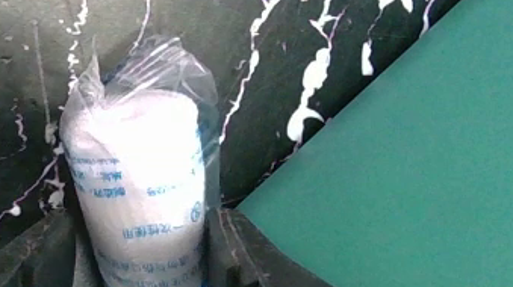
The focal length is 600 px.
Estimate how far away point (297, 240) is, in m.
0.146
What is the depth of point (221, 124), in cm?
16.4
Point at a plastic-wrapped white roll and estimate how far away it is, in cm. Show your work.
Position in the image: (132, 145)
Edge pixels: (85, 217), (205, 185)
Span in the image = √((205 − 85)² + (217 − 185)²) = 124 px
Actual span ≈ 2.8 cm
Distance from the camera = focal length × actual span / span in the image = 600 × 2.8 / 124 = 13.5 cm
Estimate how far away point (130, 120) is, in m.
0.126
